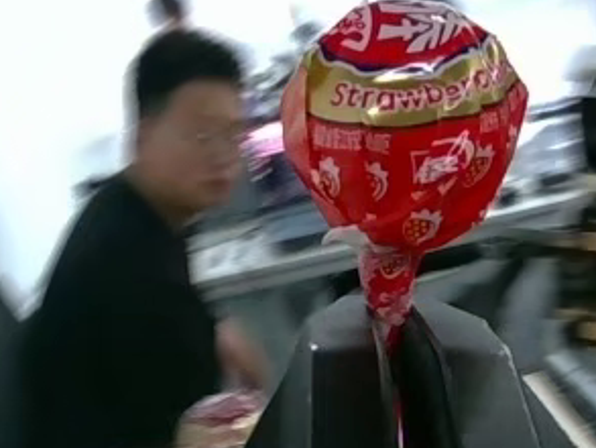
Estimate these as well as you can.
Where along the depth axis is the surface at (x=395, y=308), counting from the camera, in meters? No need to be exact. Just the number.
0.09
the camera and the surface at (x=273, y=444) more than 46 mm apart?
Yep.
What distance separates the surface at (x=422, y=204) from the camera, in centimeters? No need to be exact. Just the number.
8
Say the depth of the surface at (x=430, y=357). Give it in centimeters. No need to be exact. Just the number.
8
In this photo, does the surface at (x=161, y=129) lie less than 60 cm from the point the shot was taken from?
Nope.
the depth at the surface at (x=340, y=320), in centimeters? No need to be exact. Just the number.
9
